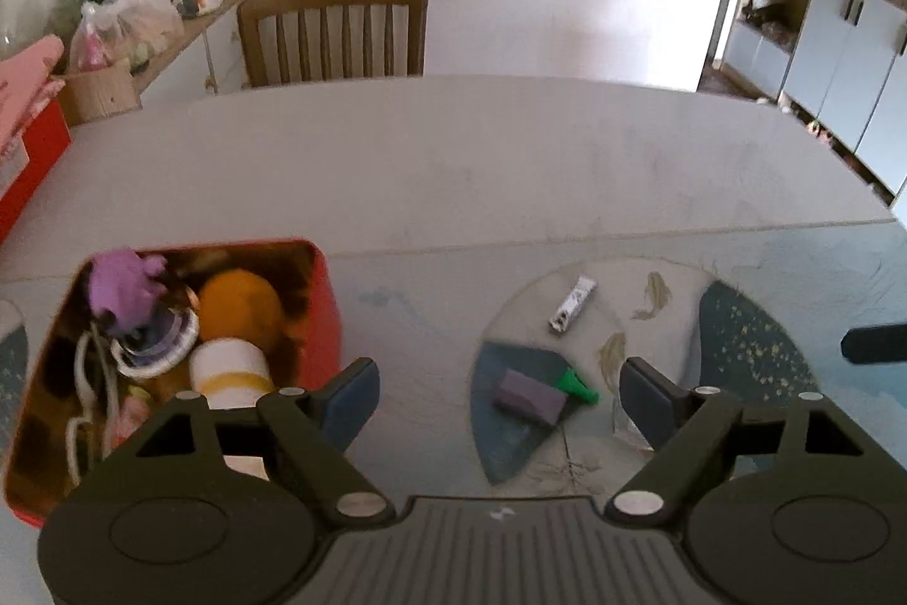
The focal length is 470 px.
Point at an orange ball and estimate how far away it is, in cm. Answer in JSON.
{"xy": [240, 300], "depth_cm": 22.4}
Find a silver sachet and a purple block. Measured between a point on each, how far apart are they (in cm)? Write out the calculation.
Silver sachet: pixel (571, 305), depth ≈ 31.1 cm
Purple block: pixel (530, 396), depth ≈ 25.3 cm
Gap in the image plane ≈ 5.4 cm
Depth gap = 31.1 − 25.3 = 5.8 cm
Distance = √(gap in the image plane² + depth gap²) = √(5.4² + 5.8²) = 7.9 cm
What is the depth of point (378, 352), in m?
0.28
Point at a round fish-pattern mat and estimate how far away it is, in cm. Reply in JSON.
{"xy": [746, 336], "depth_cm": 30.8}
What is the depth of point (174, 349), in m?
0.23
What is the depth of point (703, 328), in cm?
31.2
